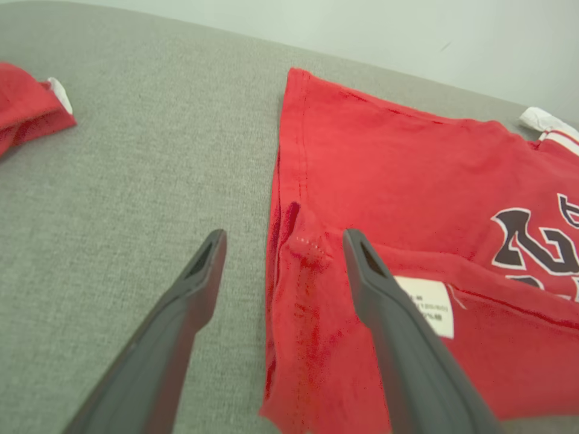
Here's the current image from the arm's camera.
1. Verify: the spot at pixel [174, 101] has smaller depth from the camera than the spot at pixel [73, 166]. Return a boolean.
false
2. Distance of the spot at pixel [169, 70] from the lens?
9.1 inches
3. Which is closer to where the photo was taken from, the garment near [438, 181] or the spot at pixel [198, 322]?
the spot at pixel [198, 322]
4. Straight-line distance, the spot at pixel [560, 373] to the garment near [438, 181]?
4.9 inches
